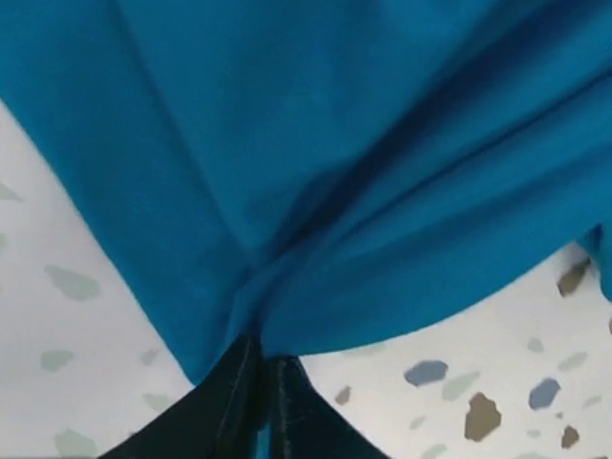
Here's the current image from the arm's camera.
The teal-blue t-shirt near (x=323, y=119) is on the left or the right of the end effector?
right

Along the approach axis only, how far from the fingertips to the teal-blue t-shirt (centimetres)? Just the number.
4

